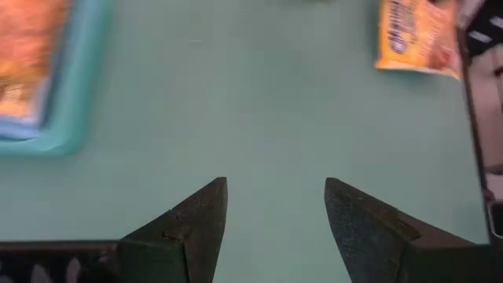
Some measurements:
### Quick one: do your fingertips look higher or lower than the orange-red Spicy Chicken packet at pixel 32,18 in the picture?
Lower

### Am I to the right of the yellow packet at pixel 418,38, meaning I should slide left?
No

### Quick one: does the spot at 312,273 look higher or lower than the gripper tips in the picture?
Lower

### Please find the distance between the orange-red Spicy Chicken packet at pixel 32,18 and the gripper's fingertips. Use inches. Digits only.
8.9

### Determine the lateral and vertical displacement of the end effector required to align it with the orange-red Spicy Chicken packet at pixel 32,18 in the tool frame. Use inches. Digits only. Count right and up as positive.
-7.0, 3.1

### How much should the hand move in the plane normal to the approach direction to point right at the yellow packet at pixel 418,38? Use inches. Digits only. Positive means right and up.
7.9, 2.8

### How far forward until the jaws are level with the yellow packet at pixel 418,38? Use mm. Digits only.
256

